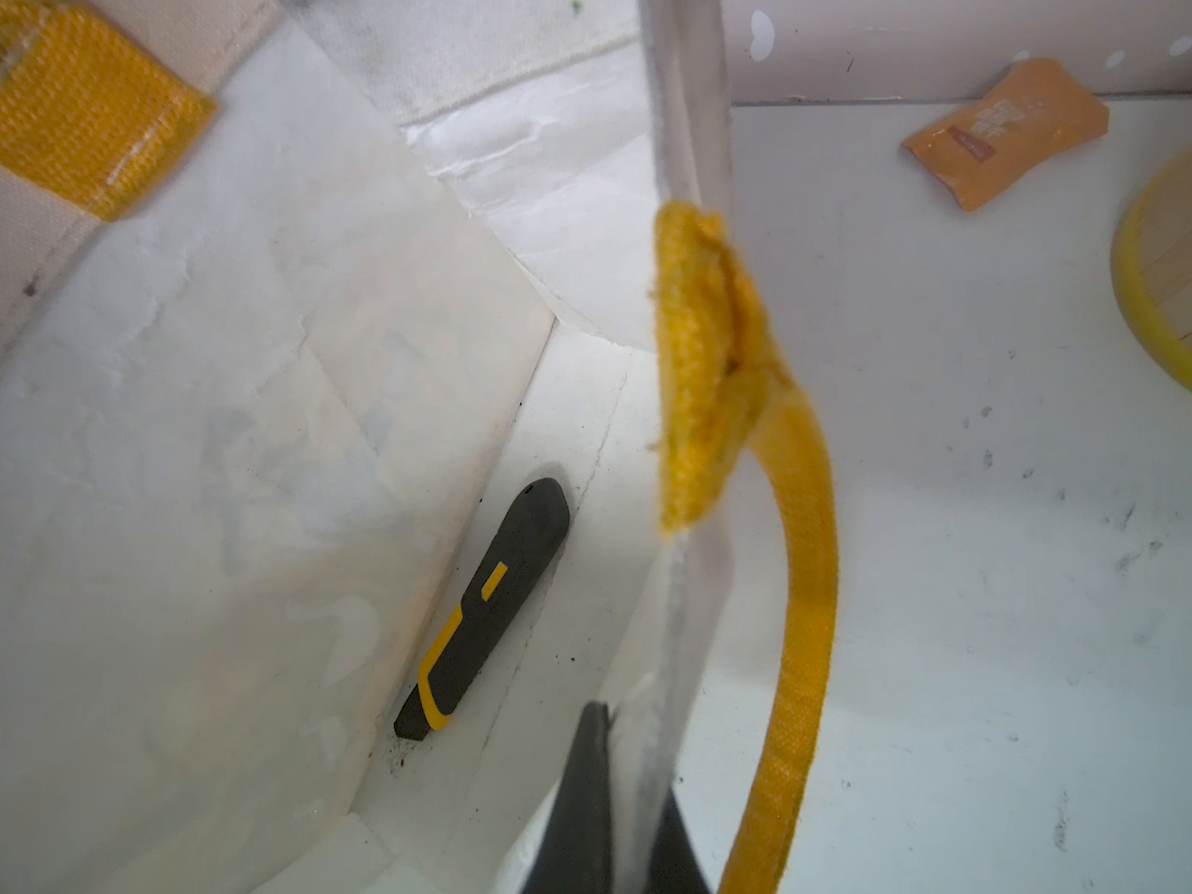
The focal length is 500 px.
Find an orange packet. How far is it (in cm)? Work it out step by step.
Location: (1041, 113)
Opposite edges: (942, 180), (1079, 84)
Span in the image = √((1079 - 942)² + (180 - 84)²) = 167 px
Physical span ≈ 9.4 cm
Distance = focal length × physical span / span in the image = 500 × 9.4 / 167 = 28.1 cm
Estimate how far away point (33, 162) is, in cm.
11.9
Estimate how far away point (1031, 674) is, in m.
0.23
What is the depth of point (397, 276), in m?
0.22
